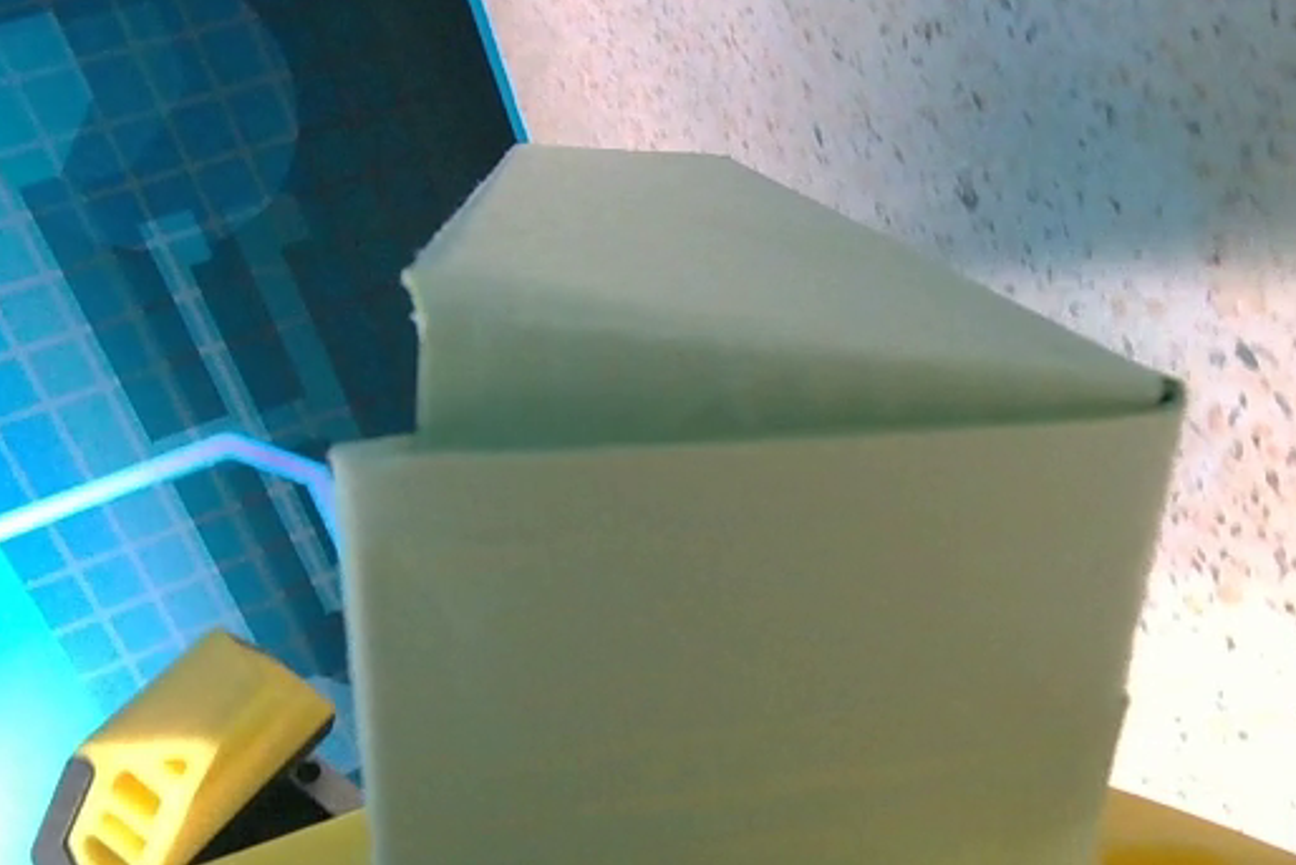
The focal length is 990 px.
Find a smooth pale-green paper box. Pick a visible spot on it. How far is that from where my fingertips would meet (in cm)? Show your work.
Where the fingertips would meet: at (737, 808), depth ≈ 9.3 cm
Smooth pale-green paper box: at (750, 551), depth ≈ 5.1 cm
Forward = object depth − fingertip depth = 5.1 − 9.3 = -4.2 cm
Right of the fingertips ≈ 0.0 cm
Down from the fingertips ≈ -2.9 cm
Straight-line distance = √(forward² + right² + down²) = √((-4.2)² + 0.0² + (-2.9)²) = 5.1 cm
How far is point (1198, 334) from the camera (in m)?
0.163
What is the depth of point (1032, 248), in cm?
19.4
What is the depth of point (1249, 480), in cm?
16.4
